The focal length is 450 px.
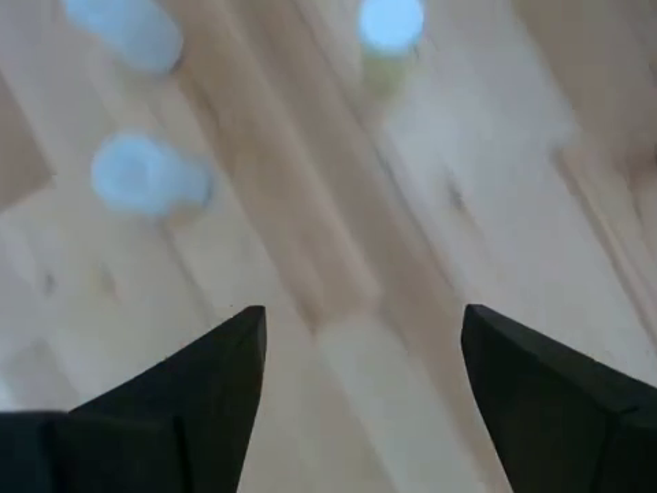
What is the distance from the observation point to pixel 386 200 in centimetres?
23.8

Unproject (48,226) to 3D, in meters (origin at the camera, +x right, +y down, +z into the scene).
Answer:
(-0.161, -0.011, 0.252)

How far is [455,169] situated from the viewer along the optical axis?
23.5 cm

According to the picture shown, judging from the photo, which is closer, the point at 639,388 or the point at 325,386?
the point at 639,388

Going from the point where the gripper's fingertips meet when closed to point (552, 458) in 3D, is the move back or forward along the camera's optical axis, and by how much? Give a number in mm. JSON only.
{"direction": "back", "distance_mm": 38}

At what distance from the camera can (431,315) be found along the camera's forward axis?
0.782 feet

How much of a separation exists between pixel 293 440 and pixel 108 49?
0.242m

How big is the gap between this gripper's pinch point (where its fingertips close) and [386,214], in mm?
136

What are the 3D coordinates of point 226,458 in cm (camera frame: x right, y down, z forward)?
(-1.8, 3.7, 7.6)

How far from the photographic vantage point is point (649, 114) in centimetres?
22.8

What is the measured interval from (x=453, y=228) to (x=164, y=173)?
14.6cm

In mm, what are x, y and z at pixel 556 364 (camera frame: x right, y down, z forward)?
(38, 20, 73)

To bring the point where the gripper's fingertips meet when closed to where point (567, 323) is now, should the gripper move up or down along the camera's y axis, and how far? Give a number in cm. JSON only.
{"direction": "down", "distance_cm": 2.1}

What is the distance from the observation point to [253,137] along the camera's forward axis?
24.2 centimetres

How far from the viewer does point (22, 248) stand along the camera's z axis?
0.253 meters

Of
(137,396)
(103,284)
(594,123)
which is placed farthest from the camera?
(103,284)

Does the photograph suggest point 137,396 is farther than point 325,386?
No

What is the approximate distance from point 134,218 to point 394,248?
14.6cm

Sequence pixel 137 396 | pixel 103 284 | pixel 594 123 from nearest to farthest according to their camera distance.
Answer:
pixel 137 396 → pixel 594 123 → pixel 103 284

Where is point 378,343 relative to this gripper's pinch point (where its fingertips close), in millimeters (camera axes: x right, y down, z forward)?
(17, 33, 132)

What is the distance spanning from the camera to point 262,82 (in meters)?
0.241

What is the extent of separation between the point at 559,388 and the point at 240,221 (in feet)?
0.650

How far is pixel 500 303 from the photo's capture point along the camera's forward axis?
0.236 metres

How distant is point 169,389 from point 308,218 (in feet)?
0.593

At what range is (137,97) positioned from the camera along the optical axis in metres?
0.246

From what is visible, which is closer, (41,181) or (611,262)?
(611,262)

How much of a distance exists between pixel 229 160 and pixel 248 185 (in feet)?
0.057
